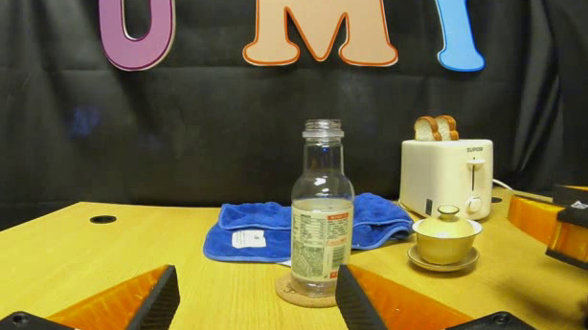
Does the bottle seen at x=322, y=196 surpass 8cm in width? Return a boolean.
false

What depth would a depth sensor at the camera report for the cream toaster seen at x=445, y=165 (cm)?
approximately 42.5cm

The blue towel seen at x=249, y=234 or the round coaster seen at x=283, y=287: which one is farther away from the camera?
the blue towel

